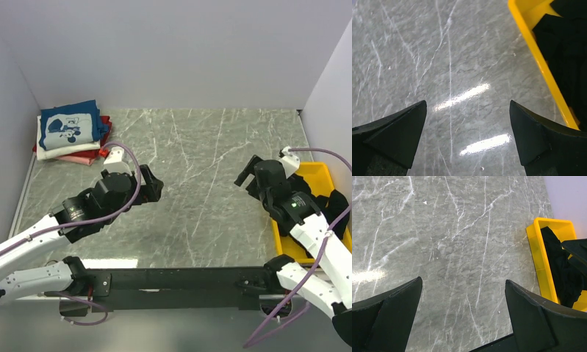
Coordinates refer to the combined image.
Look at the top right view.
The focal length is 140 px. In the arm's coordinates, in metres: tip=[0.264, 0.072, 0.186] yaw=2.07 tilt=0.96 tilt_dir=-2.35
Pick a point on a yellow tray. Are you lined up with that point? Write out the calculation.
Yellow tray: at (535, 55)
Where the gripper would land, going straight down: (502, 97)
Offset right in the picture ≈ 0.067 m
Offset up in the picture ≈ 0.074 m
Picture right, in the arm's axes = (cos(yaw), sin(yaw)) = (cos(2.07), sin(2.07)) = (-0.479, 0.878)
Picture up, in the arm's axes = (-sin(yaw), cos(yaw)) = (-0.878, -0.479)
Move = offset right × picture right + offset up × picture up = 0.067 × (-0.479, 0.878) + 0.074 × (-0.878, -0.479) = (-0.097, 0.023) m
New position = tip + move = (0.264, 0.072) + (-0.097, 0.023) = (0.167, 0.095) m
Length of the move = √((-0.097)² + 0.023²) = 0.100 m
Lined up (within 0.02 m)? 0.100 ≥ 0.02, so no
